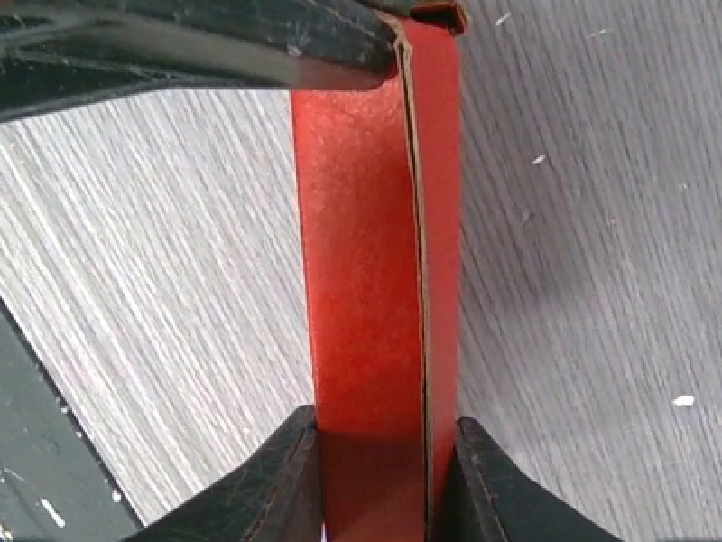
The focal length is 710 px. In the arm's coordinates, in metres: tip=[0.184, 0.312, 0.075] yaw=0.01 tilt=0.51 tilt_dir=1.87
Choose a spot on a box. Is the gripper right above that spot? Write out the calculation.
Box: pixel (376, 362)
Where the gripper would land: (386, 426)
Offset right in the image ~ 0.002 m
Offset up in the image ~ 0.026 m
Image right, in the arm's axes = (cos(yaw), sin(yaw)) = (cos(0.01), sin(0.01)) = (1.000, 0.010)
Image up, in the arm's axes = (-sin(yaw), cos(yaw)) = (-0.010, 1.000)
Move = offset right * image right + offset up * image up = 0.002 * (1.000, 0.010) + 0.026 * (-0.010, 1.000) = (0.002, 0.026) m
New position = tip + move = (0.184, 0.312) + (0.002, 0.026) = (0.186, 0.338) m
Distance to move = sqrt(0.002**2 + 0.026**2) = 0.026 m
Lined up (within 0.02 m)? 0.026 >= 0.02, so no
